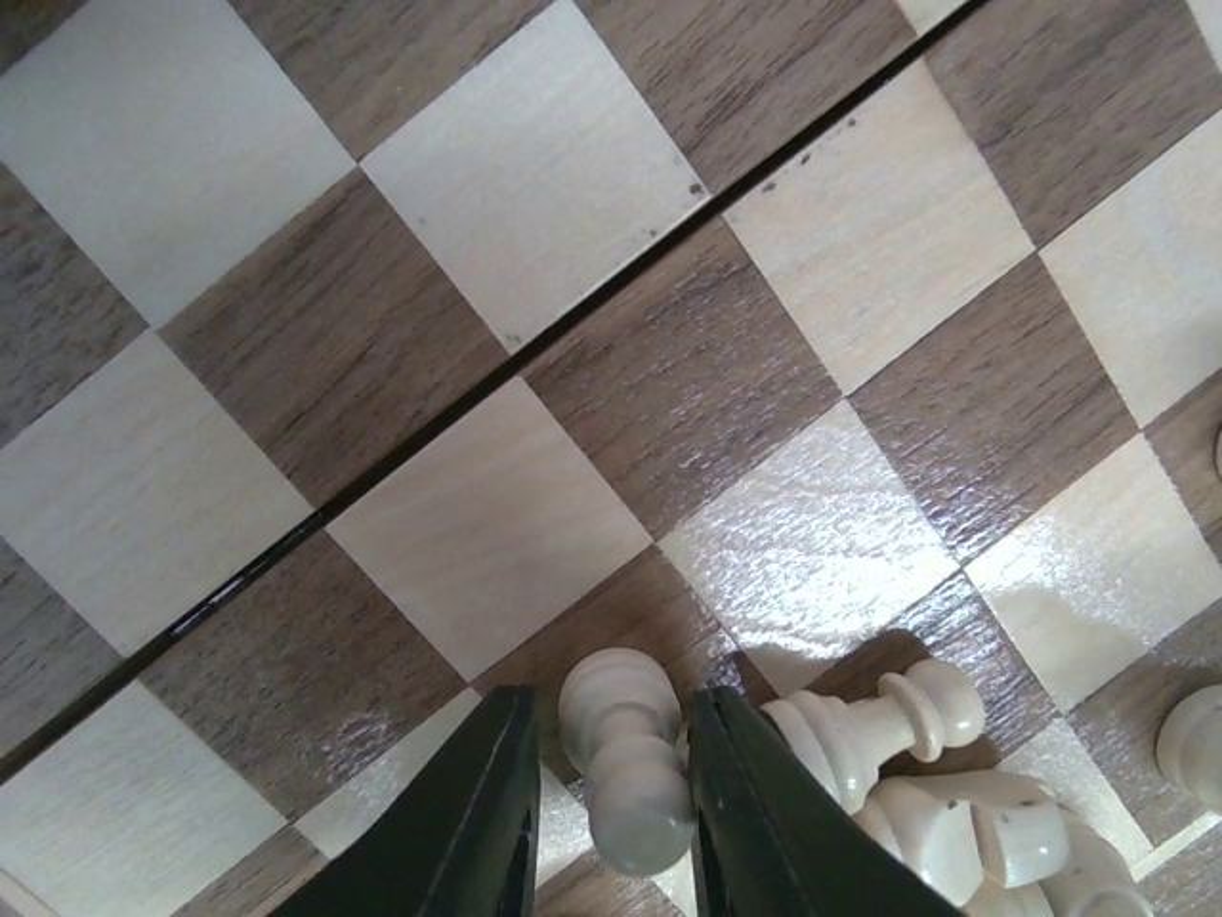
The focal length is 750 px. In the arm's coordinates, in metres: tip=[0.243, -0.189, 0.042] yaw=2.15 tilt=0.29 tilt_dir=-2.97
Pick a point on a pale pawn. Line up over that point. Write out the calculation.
Pale pawn: at (617, 696)
Going straight down, the gripper lands at: (615, 734)
Error right in the image ≈ 0.000 m
Error up in the image ≈ 0.006 m
Image right, in the arm's axes = (cos(yaw), sin(yaw)) = (cos(2.15), sin(2.15)) = (-0.547, 0.837)
Image up, in the arm's axes = (-sin(yaw), cos(yaw)) = (-0.837, -0.547)
Move = error right × image right + error up × image up = 0.000 × (-0.547, 0.837) + 0.006 × (-0.837, -0.547) = (-0.005, -0.003) m
Target = tip + move = (0.243, -0.189) + (-0.005, -0.003) = (0.238, -0.192) m
Distance to move = √((-0.005)² + (-0.003)²) = 0.006 m
Lined up before moving (within 0.02 m)? 0.006 < 0.02, so yes
